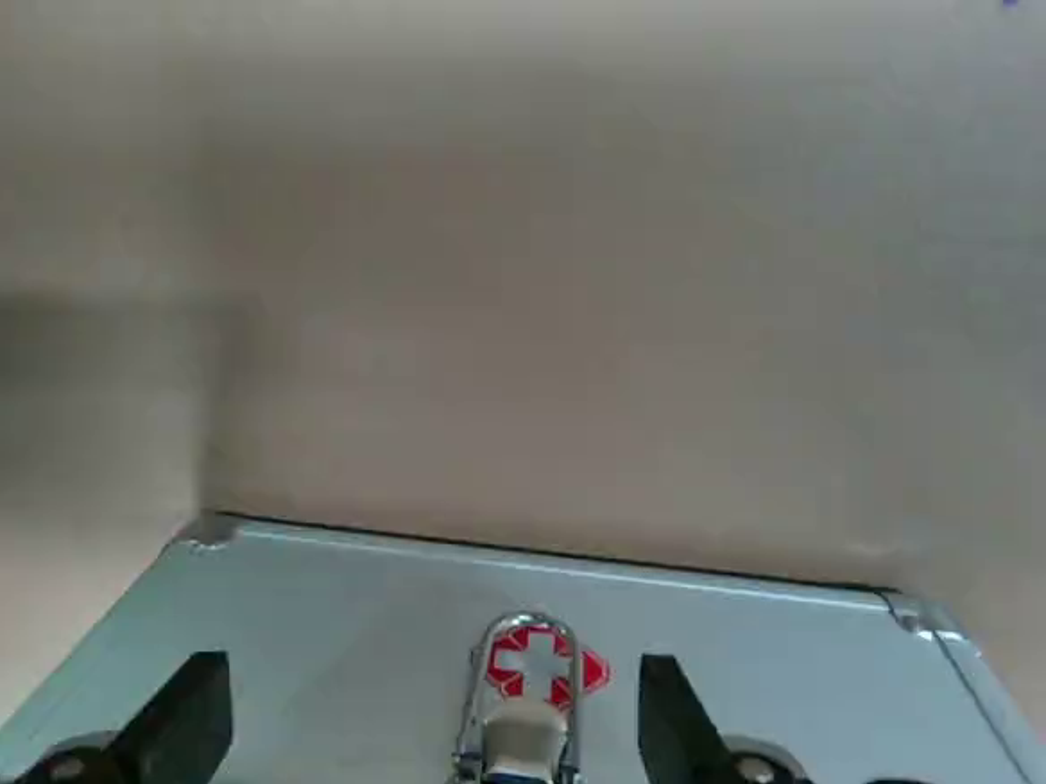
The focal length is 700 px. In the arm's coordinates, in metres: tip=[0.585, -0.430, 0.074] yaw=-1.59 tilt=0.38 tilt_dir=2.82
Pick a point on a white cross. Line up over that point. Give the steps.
White cross: pixel (543, 664)
Where the gripper would land: (481, 488)
Offset right in the image ≈ 0.023 m
Offset up in the image ≈ -0.014 m
Image right, in the arm's axes = (cos(yaw), sin(yaw)) = (cos(-1.59), sin(-1.59)) = (-0.019, -1.000)
Image up, in the arm's axes = (-sin(yaw), cos(yaw)) = (1.000, -0.019)
Move = offset right × image right + offset up × image up = 0.023 × (-0.019, -1.000) + (-0.014) × (1.000, -0.019) = (-0.014, -0.023) m
New position = tip + move = (0.585, -0.430) + (-0.014, -0.023) = (0.571, -0.453) m
Length of the move = √((-0.014)² + (-0.023)²) = 0.027 m
Lined up before the move (within 0.02 m)? 0.027 ≥ 0.02, so no
